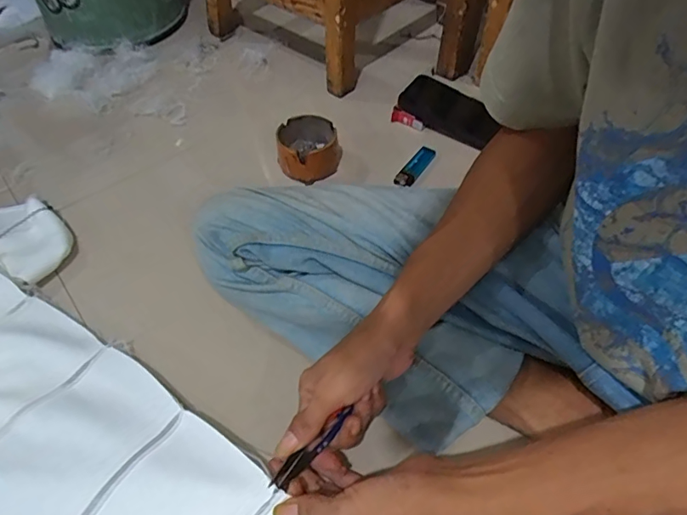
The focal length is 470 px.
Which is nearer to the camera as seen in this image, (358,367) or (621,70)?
(621,70)

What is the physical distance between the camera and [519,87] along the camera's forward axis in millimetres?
370

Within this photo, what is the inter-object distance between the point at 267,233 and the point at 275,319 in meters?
0.09

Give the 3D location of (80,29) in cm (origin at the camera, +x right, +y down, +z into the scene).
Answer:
(-46.9, -40.7, 84.4)

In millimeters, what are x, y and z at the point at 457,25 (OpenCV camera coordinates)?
(181, -369, 753)

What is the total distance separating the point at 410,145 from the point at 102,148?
449mm

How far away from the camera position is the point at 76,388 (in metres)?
0.45

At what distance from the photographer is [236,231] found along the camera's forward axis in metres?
0.44

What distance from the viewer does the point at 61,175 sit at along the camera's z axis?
65.5 centimetres

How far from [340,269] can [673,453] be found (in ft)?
0.89

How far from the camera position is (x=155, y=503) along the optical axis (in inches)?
15.37

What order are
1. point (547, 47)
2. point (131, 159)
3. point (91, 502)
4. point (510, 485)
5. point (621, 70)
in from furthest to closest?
point (131, 159) → point (91, 502) → point (547, 47) → point (510, 485) → point (621, 70)

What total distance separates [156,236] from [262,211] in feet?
0.77

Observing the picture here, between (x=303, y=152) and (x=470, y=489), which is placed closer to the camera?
(x=470, y=489)

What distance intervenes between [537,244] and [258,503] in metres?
0.32

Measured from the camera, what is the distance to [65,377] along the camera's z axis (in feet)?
1.50

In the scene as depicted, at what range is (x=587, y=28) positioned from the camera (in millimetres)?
302

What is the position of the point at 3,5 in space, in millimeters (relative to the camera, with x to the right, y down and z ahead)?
(-733, -544, 1021)

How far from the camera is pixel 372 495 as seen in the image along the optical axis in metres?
0.33

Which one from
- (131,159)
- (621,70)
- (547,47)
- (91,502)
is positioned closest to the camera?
(621,70)

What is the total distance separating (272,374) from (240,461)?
0.11 metres

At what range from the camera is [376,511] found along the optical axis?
322 millimetres

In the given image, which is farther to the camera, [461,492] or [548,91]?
[548,91]
